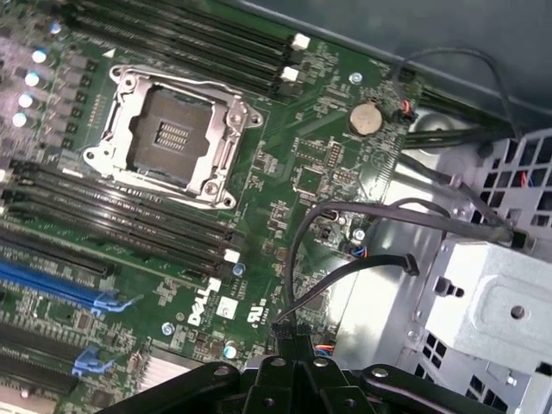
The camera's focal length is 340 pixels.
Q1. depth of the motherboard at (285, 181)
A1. 22.2 centimetres

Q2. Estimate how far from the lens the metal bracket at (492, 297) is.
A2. 14.4 centimetres

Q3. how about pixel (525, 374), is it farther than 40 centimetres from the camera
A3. Nope

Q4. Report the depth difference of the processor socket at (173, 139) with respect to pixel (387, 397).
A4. 12.4 centimetres

